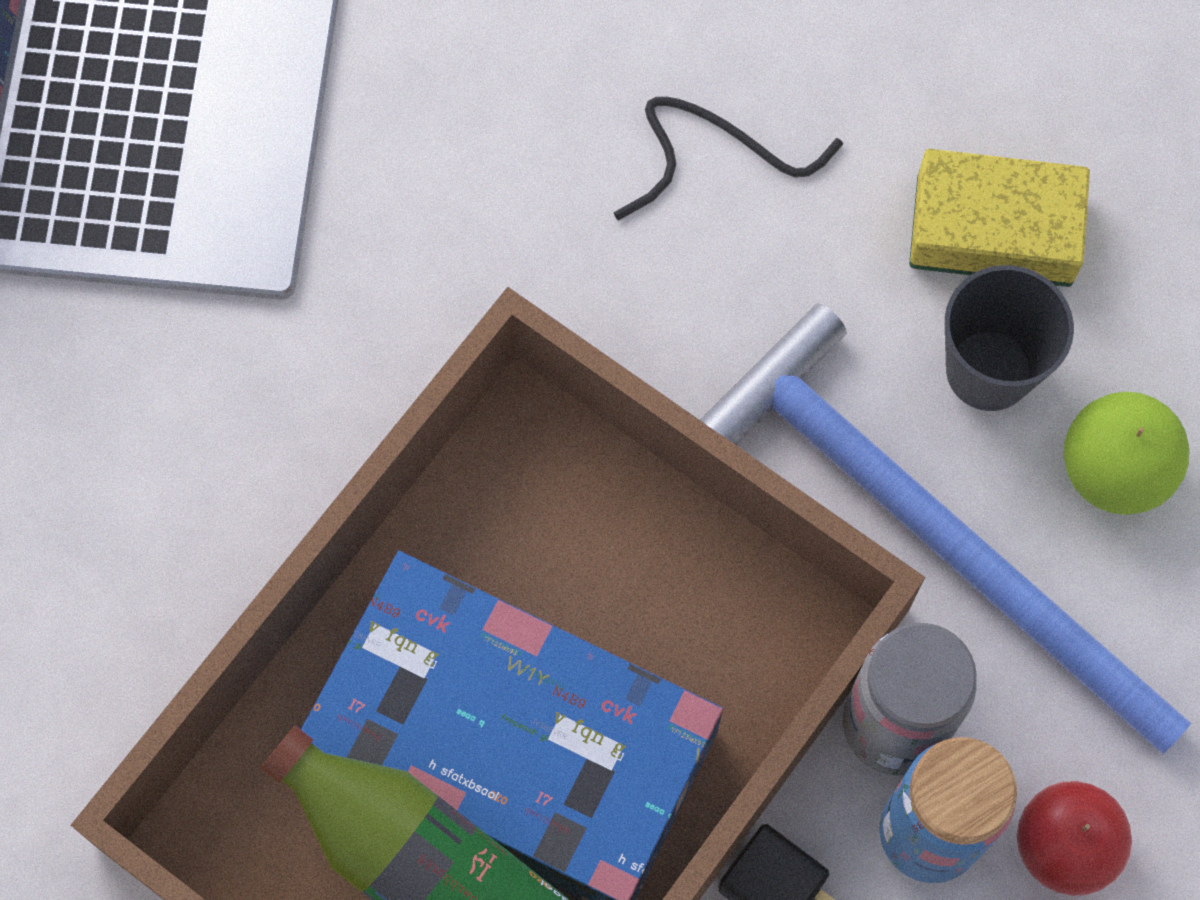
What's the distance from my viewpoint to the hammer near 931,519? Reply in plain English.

It's about 147 centimetres away.

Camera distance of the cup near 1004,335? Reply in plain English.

Its depth is about 153 centimetres.

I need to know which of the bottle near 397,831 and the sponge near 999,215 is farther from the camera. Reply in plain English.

Farther: the sponge

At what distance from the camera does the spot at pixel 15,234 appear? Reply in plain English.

Estimated at 154 centimetres.

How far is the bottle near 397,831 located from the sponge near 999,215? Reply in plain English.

I'd say 54 centimetres.

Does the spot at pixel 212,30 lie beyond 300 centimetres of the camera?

no

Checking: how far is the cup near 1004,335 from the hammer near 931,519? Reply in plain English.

Roughly 14 centimetres in a straight line.

